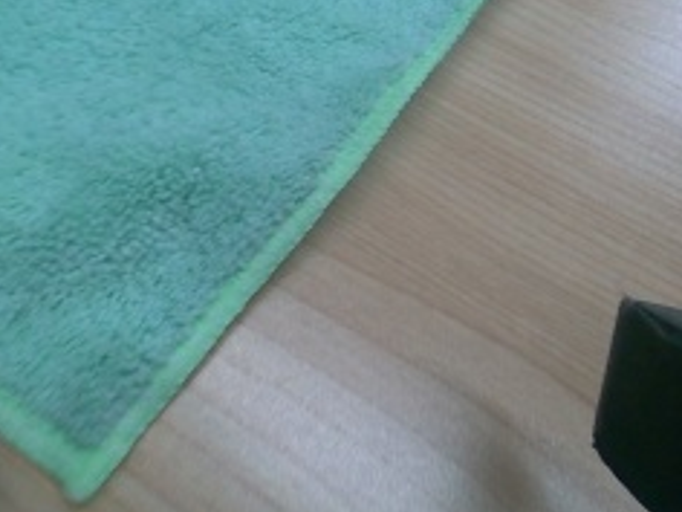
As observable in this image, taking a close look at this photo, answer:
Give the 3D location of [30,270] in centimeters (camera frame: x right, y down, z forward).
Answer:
(-6.4, 0.3, 12.0)

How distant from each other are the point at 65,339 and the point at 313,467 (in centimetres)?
5.3

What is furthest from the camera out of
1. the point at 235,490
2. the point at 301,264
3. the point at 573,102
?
the point at 573,102

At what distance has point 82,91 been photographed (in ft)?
0.473

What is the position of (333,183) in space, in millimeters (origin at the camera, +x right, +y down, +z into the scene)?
(-2, -16, 141)

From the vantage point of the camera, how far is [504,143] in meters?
0.154

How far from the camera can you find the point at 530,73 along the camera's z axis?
166 mm

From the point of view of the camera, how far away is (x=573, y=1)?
181 mm

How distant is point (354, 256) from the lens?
134 mm

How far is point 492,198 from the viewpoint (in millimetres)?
146

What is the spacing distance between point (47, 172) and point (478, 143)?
9.8 centimetres

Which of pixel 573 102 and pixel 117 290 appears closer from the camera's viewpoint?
pixel 117 290

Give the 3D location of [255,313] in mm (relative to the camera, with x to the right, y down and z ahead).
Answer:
(-17, 12, 124)

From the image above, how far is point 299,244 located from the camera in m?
0.133

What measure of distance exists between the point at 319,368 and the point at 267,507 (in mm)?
27

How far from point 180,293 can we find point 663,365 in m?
0.082

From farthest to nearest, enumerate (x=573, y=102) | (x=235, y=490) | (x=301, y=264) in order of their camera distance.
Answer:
(x=573, y=102)
(x=301, y=264)
(x=235, y=490)

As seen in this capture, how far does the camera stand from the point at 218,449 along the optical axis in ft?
0.363

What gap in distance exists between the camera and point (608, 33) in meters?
0.176

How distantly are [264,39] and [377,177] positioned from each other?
4.9cm

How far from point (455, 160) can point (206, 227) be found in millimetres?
59
